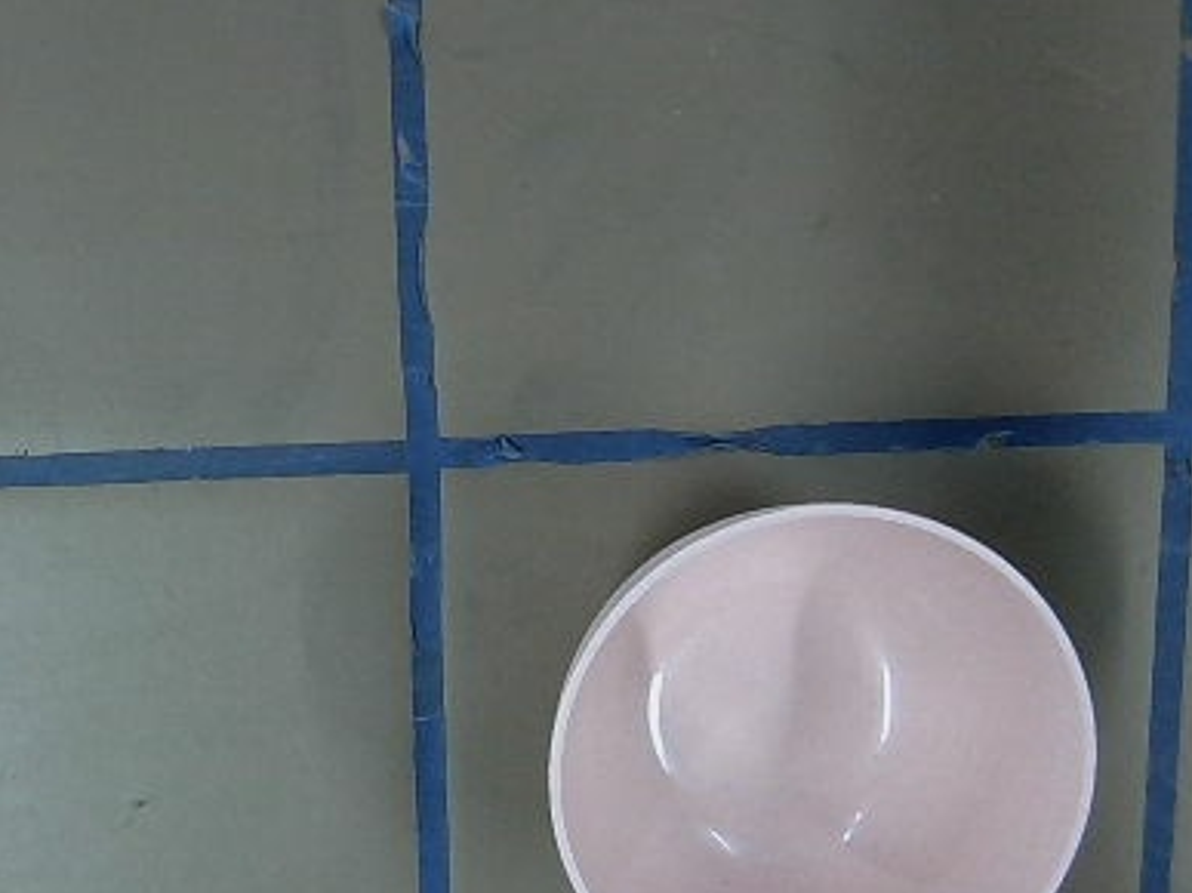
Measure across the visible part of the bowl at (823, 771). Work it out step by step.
True size ≈ 15.2 cm
Edges: (549, 766), (1094, 766)
Size in the image = 1094 - 549 = 545 px
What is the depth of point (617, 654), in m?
0.45
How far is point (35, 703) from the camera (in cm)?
44.8
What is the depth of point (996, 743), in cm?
42.6
